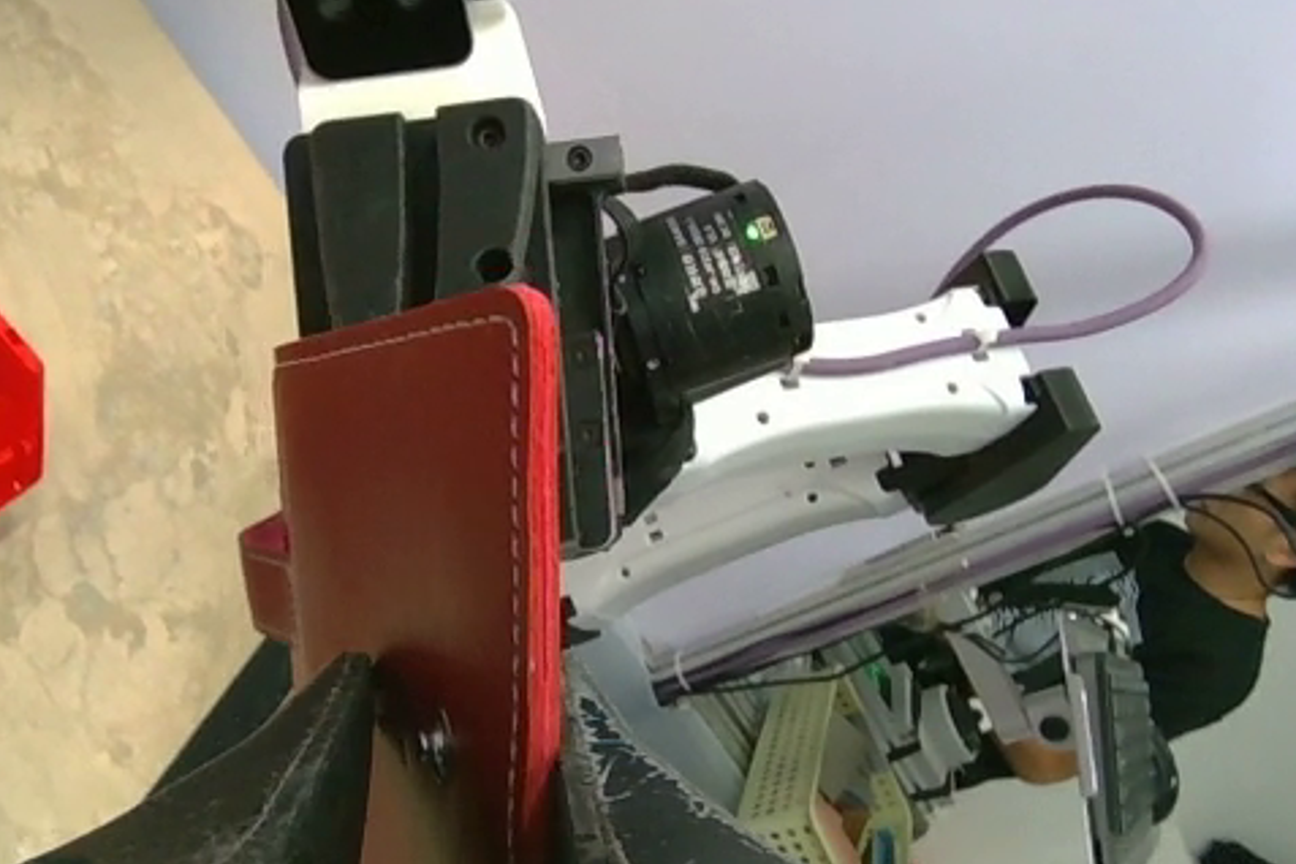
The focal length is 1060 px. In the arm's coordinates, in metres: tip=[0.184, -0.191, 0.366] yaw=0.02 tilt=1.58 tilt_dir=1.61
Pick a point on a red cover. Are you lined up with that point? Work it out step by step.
Red cover: at (417, 419)
Where the gripper would land if it went straight down: left of the image
Error right in the image ≈ -0.029 m, after correcting for the viewing angle (in raw pixels, the point is right of the landing spot)
Error up in the image ≈ 0.016 m
Image right, in the arm's axes = (cos(yaw), sin(yaw)) = (cos(0.02), sin(0.02)) = (1.000, 0.020)
Image up, in the arm's axes = (-sin(yaw), cos(yaw)) = (-0.020, 1.000)
Move = error right × image right + error up × image up = -0.029 × (1.000, 0.020) + 0.016 × (-0.020, 1.000) = (-0.029, 0.015) m
New position = tip + move = (0.184, -0.191) + (-0.029, 0.015) = (0.155, -0.176) m
Distance to move = √((-0.029)² + 0.015²) = 0.033 m
Lined up (within 0.02 m)? 0.033 ≥ 0.02, so no
